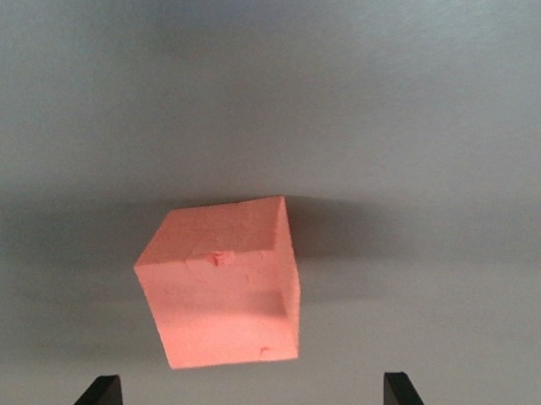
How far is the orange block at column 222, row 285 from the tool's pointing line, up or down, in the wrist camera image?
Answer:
26 mm up.
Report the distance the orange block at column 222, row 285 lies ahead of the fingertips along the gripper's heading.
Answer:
~39 mm.
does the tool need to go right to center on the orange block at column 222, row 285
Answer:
No.
